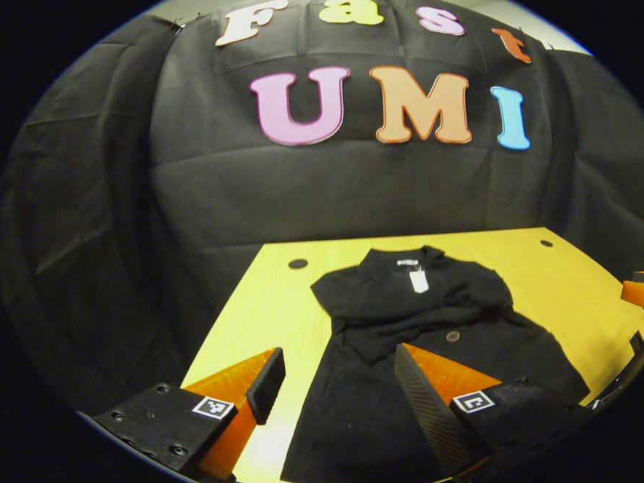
- Could you tell me how far apart the black buttoned cloth garment located at <372, 385> and the point at <315, 148> really are, in inches? A rough figure will do. Number only.
= 26
- What's the camera depth reading for the point at <481, 360>, in inches? A rough figure will do. Number only.
= 9
- How much further from the camera does the point at <342, 91> appear to be than the black buttoned cloth garment located at <372, 385>, in inches? A rough figure will do. Number only.
= 12
- If you measured from the camera, would the point at <315, 148> or the point at <248, 308> be closer?
= point at <248, 308>
- I want to know how far the point at <248, 175> is from the camera. (in inches) A rough figure will do. Number only.
= 26
- dist the point at <342, 91> to the point at <420, 242>, in inches? A rough figure will do. Number only.
= 22
